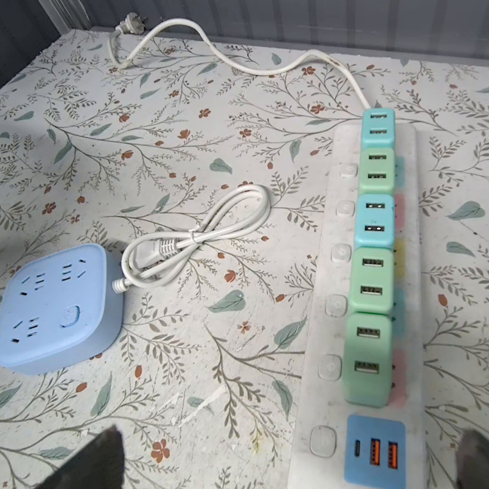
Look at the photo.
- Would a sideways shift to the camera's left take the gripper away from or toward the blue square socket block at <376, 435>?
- Away from
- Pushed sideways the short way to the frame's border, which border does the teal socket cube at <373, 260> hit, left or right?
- Right
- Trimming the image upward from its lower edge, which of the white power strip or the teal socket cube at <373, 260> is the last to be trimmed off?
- The teal socket cube
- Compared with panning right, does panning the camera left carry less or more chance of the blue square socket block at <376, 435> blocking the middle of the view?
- Less
